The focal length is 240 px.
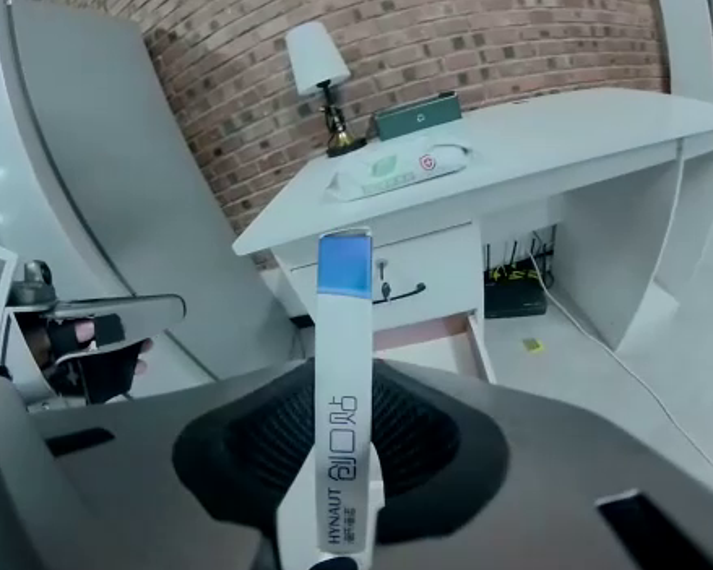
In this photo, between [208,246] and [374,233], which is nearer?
[374,233]

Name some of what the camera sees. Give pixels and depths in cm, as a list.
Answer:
- box (338,445): 10.3 cm

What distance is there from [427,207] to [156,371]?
73.4 cm

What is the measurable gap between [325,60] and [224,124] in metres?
0.465

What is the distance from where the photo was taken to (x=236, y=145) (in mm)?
765

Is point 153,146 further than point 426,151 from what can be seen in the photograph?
Yes

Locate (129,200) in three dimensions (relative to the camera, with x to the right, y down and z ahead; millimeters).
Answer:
(-597, -194, 468)

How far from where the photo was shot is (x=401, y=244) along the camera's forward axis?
0.390m

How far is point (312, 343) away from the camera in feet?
4.032

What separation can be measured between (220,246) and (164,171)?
0.334 metres

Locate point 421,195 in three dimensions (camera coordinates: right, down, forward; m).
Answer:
(0.081, -0.107, 0.282)

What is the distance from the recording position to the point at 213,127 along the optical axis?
2.344 ft

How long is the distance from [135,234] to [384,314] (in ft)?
2.111

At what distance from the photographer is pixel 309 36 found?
452 mm

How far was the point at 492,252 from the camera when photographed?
1014 mm

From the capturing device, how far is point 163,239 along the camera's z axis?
578 mm

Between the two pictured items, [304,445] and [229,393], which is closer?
[229,393]

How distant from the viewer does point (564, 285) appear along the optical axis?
0.910 meters
